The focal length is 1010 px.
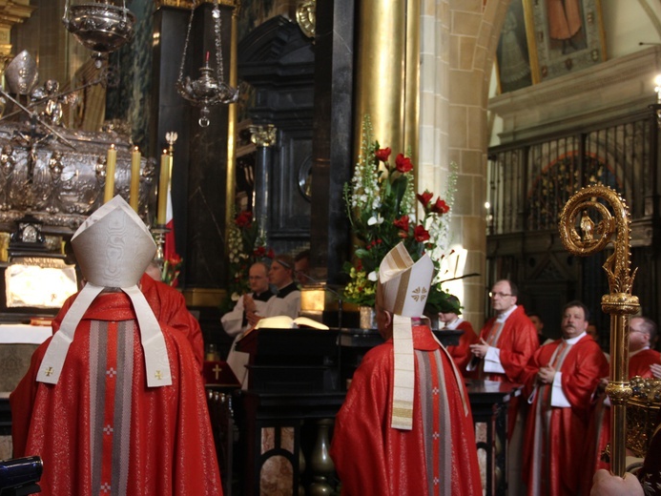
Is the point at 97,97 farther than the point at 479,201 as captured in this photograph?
Yes

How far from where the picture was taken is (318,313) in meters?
6.90

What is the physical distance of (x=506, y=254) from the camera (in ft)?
49.9

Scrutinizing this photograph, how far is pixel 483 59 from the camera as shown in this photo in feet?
31.5

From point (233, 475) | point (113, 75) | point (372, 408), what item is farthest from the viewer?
point (113, 75)

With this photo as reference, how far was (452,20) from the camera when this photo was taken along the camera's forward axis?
31.5 feet

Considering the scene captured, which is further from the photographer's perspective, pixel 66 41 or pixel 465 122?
pixel 66 41

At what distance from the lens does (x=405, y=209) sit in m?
6.56

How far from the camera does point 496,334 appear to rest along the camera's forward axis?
27.2 feet

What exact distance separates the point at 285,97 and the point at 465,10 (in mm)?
2785

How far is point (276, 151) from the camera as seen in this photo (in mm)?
11640

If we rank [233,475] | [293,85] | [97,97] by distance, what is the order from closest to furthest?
[233,475] → [293,85] → [97,97]

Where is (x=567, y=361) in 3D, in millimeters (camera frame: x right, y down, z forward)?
(1769, 845, 7533)

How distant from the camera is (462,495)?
14.1 ft

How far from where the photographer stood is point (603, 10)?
13902mm

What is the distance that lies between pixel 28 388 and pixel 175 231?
21.5 ft

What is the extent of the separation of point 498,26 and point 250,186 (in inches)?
147

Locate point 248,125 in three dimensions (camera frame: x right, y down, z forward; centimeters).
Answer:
(-96, -144, 1184)

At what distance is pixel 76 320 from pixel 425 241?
3.23 m

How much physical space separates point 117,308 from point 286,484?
188 cm

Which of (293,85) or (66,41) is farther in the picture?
(66,41)

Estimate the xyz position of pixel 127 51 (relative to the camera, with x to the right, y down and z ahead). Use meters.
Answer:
(-2.85, -2.77, 14.14)

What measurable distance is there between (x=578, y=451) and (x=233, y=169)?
479 centimetres
